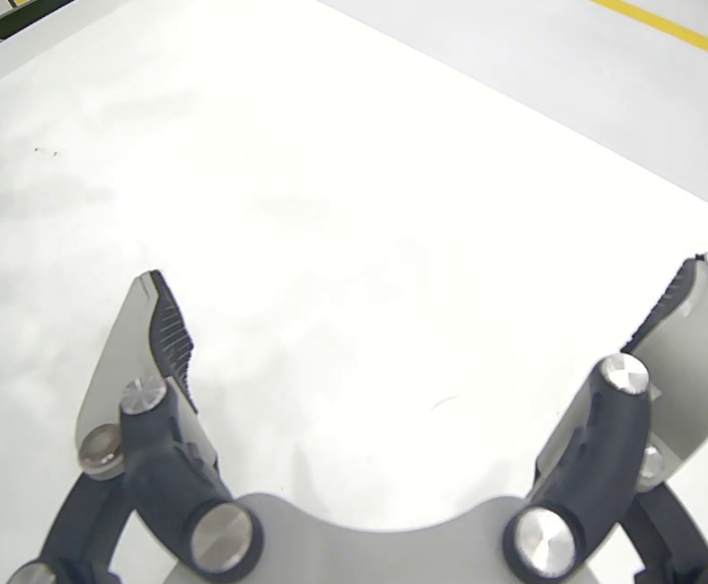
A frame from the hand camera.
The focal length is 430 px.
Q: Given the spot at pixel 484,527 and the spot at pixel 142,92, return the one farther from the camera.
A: spot at pixel 142,92
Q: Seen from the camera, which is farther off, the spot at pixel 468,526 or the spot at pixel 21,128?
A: spot at pixel 21,128
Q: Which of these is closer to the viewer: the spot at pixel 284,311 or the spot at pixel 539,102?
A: spot at pixel 284,311
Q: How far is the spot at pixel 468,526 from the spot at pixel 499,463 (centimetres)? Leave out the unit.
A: 26.1
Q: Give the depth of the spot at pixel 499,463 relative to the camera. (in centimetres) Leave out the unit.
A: 29.7
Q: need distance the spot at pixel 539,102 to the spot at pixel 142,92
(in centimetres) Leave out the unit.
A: 121.5
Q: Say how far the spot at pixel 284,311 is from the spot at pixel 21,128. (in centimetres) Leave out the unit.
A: 35.6
